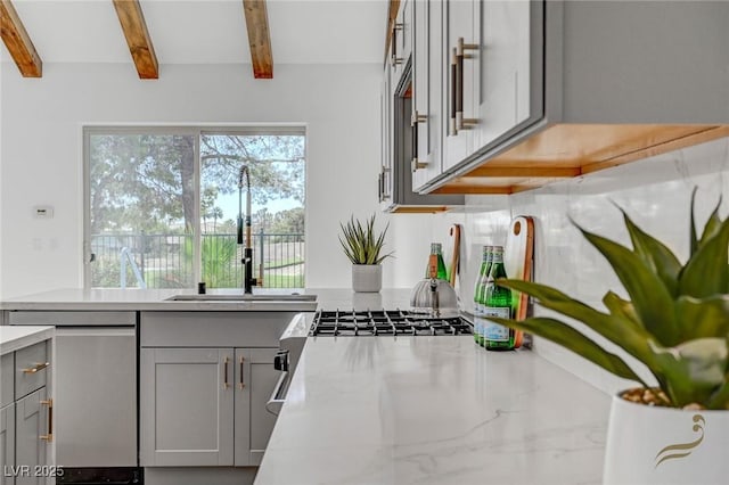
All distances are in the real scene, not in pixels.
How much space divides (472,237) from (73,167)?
4.17 m

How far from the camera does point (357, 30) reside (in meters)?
5.17

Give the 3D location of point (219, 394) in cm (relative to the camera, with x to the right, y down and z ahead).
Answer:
(-67, 70, 313)

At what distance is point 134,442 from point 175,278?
2.64 m

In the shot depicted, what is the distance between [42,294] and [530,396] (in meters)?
3.07

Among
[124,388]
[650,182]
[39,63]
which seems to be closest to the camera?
[650,182]

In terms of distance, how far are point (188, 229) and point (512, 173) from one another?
4587mm

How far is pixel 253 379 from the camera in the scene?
3133 millimetres

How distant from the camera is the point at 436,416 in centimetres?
108

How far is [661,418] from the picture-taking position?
0.53m

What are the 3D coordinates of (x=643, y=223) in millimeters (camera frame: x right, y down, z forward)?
(449, -30, 1096)

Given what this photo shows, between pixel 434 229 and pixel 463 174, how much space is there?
2.11m

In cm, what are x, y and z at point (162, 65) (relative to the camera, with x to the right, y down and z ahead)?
(-162, -142, 545)

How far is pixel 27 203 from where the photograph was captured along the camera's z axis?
5.51 metres

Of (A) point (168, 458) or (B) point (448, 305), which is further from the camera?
(A) point (168, 458)

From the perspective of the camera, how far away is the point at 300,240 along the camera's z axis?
18.7 feet

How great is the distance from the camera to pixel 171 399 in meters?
3.12

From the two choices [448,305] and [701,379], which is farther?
[448,305]

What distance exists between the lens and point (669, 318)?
19.8 inches

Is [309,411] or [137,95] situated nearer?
[309,411]

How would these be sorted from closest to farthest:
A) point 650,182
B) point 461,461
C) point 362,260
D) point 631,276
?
point 631,276
point 461,461
point 650,182
point 362,260

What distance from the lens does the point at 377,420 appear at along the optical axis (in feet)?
3.47

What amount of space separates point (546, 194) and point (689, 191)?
64 cm
